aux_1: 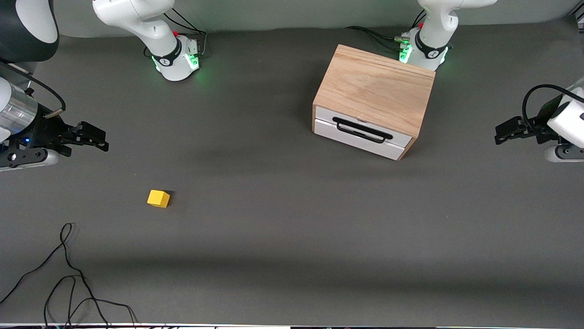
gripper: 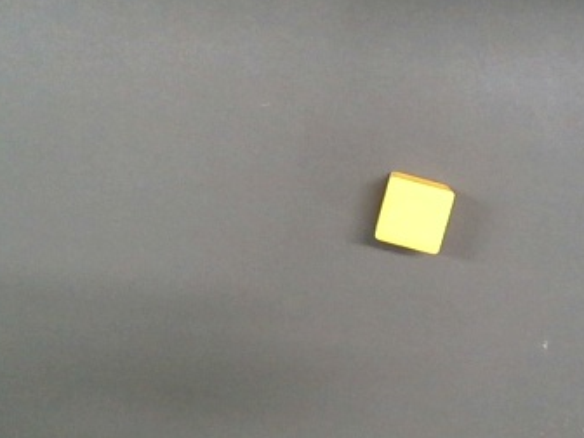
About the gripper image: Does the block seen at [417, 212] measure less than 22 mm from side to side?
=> No
